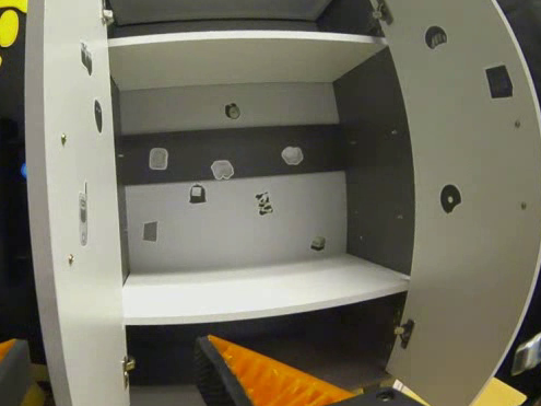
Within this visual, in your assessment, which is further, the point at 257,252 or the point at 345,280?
the point at 257,252

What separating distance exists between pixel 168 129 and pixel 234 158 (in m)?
0.159

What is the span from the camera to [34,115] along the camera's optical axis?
17.2 centimetres

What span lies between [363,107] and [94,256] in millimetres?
623

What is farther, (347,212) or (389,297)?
(347,212)

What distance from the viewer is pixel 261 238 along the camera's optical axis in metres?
0.789

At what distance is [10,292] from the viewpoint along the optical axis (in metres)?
0.717

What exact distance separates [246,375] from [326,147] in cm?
74.4

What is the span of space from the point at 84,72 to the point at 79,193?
0.459 ft

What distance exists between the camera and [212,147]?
29.24 inches

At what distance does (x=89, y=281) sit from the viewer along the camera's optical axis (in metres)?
0.267

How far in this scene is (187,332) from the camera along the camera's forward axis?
0.725m

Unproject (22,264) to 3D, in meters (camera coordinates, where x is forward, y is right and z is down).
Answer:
(0.734, -0.628, 0.203)

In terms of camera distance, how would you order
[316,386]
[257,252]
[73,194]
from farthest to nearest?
[257,252]
[73,194]
[316,386]

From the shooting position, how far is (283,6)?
69.7cm

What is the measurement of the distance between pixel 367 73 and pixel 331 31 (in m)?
0.174

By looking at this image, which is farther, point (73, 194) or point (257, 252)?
point (257, 252)

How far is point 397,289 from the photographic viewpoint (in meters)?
0.549

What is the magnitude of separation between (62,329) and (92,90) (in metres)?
0.263

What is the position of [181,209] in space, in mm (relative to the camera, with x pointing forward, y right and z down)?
(732, -189, 16)

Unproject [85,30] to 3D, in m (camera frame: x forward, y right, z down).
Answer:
(0.284, -0.174, -0.207)

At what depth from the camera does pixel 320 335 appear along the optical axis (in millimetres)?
750

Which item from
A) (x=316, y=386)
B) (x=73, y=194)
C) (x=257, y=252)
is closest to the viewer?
(x=316, y=386)
